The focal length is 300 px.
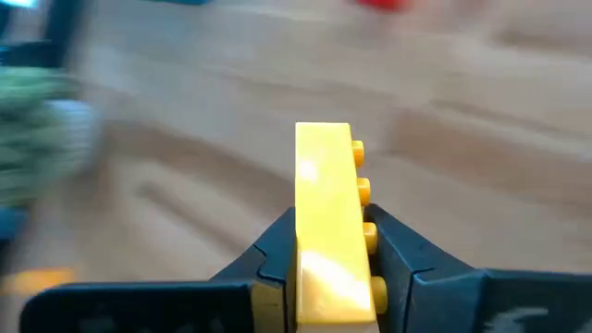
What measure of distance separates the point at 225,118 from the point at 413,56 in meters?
0.18

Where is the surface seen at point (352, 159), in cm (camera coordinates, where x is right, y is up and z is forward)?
(1.8, 0.3, 10.2)

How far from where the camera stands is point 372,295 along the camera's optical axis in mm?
75

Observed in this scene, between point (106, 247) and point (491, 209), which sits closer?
point (491, 209)

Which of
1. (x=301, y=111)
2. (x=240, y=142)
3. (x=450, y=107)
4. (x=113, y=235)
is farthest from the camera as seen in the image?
(x=113, y=235)

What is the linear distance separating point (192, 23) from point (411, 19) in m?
0.23

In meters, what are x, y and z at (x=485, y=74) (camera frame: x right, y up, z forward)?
(0.125, 0.063, 0.202)

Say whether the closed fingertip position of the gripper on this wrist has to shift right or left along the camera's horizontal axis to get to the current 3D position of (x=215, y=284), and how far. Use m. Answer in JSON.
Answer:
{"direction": "left", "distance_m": 0.021}

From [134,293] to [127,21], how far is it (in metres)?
0.44

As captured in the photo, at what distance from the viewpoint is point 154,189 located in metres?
0.33

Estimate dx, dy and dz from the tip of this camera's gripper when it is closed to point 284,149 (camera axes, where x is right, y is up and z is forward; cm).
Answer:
(-2.5, 3.5, 15.3)

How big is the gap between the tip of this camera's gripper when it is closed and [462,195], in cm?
13.4

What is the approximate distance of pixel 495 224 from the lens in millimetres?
191

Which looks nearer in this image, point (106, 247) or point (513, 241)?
point (513, 241)

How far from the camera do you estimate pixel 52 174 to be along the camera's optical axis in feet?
1.04

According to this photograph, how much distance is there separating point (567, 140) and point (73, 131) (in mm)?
446

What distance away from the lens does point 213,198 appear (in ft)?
0.95

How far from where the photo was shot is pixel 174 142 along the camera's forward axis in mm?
320

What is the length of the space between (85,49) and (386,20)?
1.326 feet

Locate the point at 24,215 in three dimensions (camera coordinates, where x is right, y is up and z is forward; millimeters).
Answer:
(-407, -70, 439)

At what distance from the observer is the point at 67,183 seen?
0.40 meters

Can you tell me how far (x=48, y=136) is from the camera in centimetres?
29.9

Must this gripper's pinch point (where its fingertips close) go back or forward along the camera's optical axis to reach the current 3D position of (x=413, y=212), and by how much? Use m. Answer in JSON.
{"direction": "forward", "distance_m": 0.104}

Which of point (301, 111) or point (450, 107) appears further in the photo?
point (301, 111)

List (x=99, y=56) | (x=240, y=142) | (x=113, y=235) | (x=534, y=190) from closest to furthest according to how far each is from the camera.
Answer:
(x=534, y=190), (x=240, y=142), (x=113, y=235), (x=99, y=56)

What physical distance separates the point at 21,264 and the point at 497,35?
625 mm

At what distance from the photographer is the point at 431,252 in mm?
71
